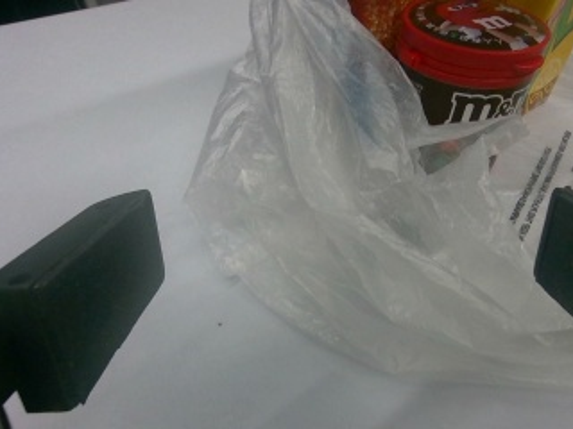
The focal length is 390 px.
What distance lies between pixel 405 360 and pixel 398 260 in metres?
0.055

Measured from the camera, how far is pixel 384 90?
0.133 m

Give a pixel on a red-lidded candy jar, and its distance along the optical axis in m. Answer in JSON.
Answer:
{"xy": [470, 54], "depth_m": 0.149}

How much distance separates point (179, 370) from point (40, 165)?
151 millimetres

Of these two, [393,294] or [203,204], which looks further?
[203,204]

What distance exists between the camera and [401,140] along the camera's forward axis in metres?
0.122

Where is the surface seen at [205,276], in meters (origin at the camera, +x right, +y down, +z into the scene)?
(-0.034, 0.026, 0.169)

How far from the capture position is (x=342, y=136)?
13.0 centimetres

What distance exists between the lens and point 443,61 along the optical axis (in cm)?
15.7

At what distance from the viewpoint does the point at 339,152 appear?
12.9 centimetres

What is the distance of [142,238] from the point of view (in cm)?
8.3

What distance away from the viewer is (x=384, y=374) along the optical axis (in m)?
0.136

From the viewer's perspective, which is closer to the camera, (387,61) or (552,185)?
(387,61)

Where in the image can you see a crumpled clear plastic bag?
[346, 251]

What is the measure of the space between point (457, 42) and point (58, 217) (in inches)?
7.75

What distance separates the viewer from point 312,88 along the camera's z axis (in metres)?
0.139

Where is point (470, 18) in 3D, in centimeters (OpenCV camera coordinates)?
(8.0, -8.5, 16.1)

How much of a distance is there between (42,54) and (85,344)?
1.094 ft

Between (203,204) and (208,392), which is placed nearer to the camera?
(208,392)
